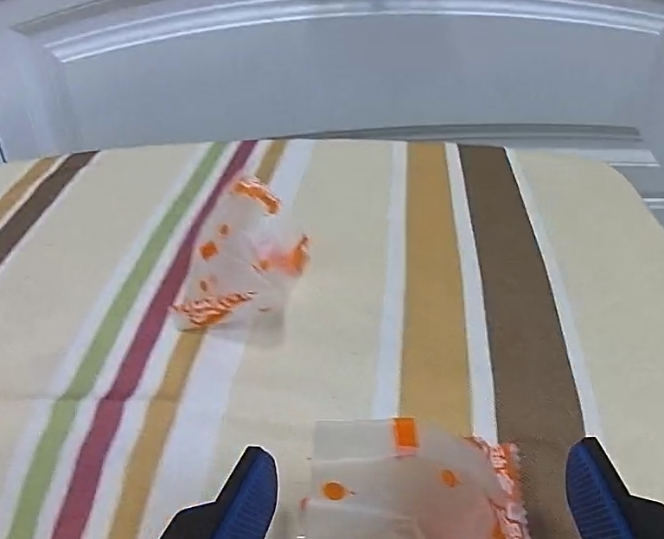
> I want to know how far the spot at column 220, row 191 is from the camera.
0.295 m
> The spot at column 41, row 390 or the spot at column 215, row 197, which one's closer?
the spot at column 41, row 390
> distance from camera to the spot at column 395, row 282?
0.219 m
